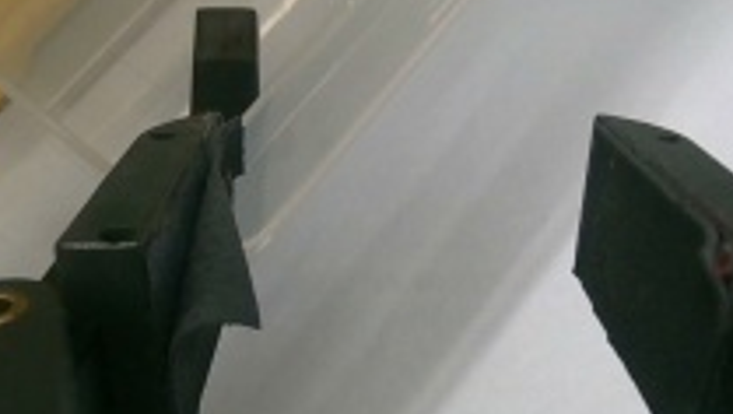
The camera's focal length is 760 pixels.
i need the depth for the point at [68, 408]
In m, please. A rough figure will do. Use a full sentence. The z-distance from the camera to the point at [68, 408] is 0.06 meters.
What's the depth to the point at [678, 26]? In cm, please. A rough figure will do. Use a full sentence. The depth of the point at [678, 26] is 23 centimeters.
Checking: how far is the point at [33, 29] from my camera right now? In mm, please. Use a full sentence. Along the camera's viewing axis, the point at [33, 29] is 216 millimeters out.
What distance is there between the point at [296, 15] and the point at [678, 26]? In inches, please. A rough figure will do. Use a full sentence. The 3D distance between the point at [296, 15] and the point at [678, 26] comes to 5 inches.
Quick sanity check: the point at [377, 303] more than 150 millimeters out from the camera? yes
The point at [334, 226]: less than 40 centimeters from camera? yes
